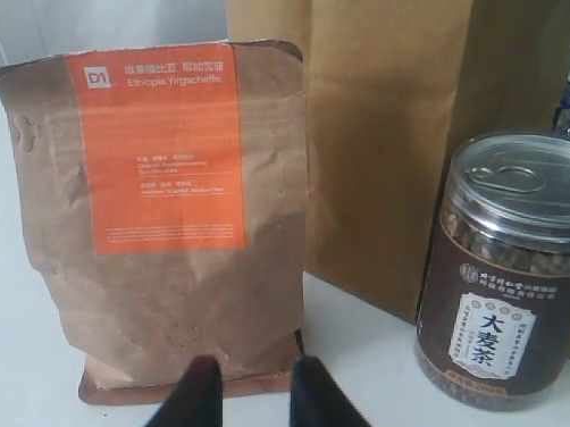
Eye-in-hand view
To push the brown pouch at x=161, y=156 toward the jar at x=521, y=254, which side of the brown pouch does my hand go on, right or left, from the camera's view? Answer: Left.
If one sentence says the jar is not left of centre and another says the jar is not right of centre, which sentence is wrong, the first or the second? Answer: The second.
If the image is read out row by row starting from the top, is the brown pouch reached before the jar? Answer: Yes.
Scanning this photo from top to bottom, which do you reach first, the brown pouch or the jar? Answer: The brown pouch.
